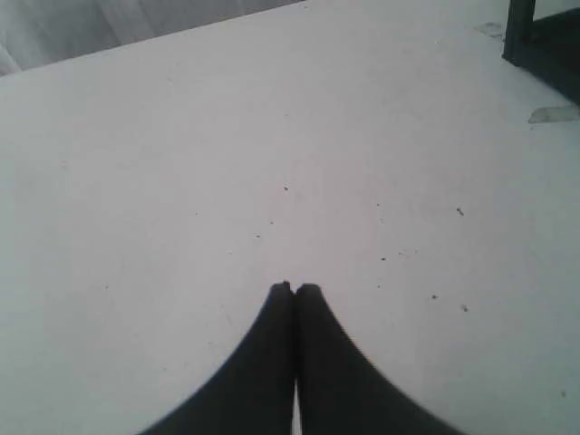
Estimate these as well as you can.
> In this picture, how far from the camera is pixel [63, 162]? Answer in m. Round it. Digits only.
0.47
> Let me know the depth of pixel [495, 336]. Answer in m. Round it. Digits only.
0.23
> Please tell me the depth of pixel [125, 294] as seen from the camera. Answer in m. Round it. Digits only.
0.31
